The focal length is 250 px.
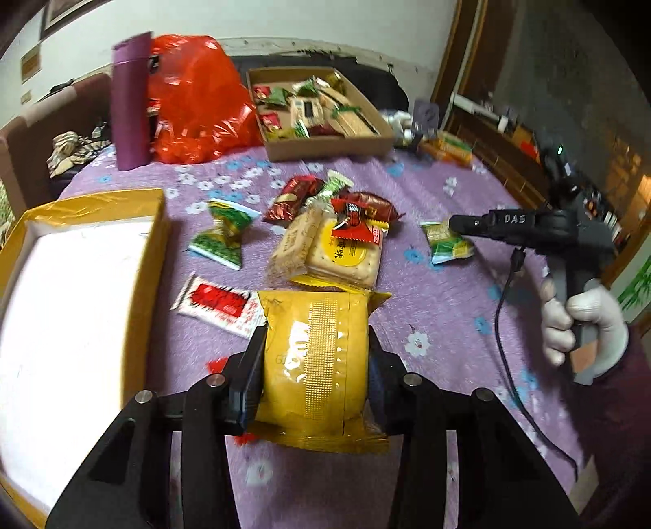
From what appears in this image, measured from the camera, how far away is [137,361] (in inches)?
4.88

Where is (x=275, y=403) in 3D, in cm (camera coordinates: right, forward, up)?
(-1.5, 8.6, -5.3)

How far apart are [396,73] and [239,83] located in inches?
64.58

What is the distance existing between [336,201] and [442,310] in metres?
0.152

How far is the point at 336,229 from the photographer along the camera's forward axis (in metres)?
0.220

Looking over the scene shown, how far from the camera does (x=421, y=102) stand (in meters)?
0.383

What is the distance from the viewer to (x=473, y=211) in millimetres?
350

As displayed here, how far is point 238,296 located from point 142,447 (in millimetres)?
144

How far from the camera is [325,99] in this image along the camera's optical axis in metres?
0.407

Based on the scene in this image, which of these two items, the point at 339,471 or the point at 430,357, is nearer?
the point at 339,471

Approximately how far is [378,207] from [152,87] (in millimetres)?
394

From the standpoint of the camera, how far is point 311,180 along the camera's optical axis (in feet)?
0.965

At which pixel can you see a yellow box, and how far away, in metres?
(156, 261), 0.183 metres

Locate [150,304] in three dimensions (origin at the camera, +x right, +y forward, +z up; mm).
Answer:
(-126, 163, -29)

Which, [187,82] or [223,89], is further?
[223,89]

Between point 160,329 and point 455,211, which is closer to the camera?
point 160,329

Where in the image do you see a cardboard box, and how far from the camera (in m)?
[326,149], 0.338 m

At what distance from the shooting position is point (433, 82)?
136.5 cm

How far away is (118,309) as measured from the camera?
0.535 ft
